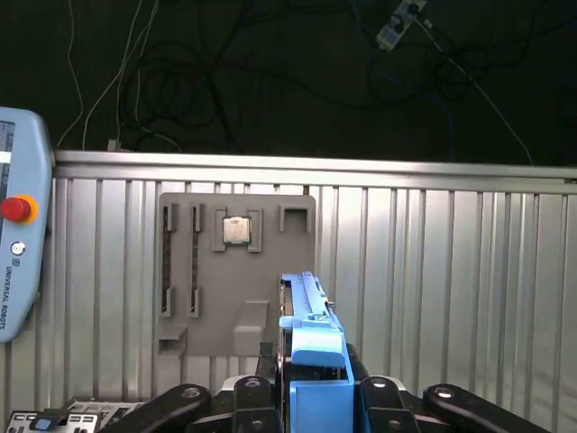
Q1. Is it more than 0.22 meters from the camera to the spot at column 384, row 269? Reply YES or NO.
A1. YES

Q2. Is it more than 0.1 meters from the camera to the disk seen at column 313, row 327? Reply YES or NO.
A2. YES

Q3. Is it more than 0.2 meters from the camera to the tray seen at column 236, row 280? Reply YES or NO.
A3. YES

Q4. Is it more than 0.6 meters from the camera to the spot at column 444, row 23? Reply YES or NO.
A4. YES

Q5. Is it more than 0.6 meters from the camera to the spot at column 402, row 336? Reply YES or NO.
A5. NO

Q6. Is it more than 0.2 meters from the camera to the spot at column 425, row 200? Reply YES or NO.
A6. YES

